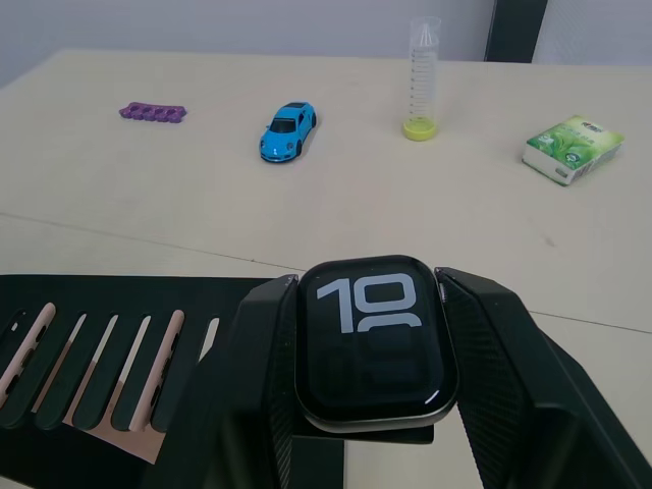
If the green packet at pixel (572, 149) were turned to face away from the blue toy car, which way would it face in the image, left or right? right
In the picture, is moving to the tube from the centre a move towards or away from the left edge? away from
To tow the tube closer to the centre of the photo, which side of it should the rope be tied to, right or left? left
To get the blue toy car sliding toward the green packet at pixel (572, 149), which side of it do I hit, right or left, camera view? left
